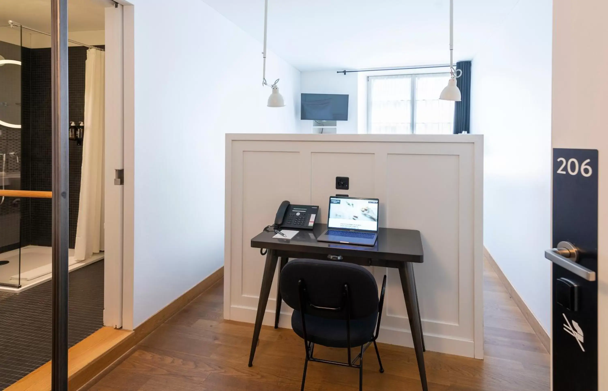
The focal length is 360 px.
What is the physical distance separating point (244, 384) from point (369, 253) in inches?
40.1

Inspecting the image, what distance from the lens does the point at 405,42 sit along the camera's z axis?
4961 millimetres

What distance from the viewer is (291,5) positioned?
3.57 m

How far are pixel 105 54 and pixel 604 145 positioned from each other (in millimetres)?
2625

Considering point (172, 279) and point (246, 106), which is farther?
point (246, 106)

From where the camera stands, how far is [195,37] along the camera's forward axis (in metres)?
3.23

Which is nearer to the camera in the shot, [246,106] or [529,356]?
[529,356]

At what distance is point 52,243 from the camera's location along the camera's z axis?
1.65 metres

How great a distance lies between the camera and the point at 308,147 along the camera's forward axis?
2551 millimetres

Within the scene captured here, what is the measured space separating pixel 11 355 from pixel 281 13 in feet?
11.8

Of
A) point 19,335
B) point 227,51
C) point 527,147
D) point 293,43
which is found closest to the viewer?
point 19,335

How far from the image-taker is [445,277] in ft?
7.71

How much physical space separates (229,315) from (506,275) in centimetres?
264

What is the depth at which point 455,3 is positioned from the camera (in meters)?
3.59

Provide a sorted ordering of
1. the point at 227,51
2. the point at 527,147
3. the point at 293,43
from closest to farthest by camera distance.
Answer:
the point at 527,147 → the point at 227,51 → the point at 293,43

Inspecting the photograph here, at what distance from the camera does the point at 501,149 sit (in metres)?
3.91

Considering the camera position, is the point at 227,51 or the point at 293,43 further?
the point at 293,43

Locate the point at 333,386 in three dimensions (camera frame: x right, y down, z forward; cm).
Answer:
(16, 105, 200)

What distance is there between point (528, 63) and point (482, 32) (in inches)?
72.3

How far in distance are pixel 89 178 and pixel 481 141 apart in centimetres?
370

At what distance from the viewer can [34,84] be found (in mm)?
1920

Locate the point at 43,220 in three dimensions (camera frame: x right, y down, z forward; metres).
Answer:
(-1.35, 0.13, 1.87)

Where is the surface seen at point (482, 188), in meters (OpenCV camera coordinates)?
(1.09, -0.04, 2.21)
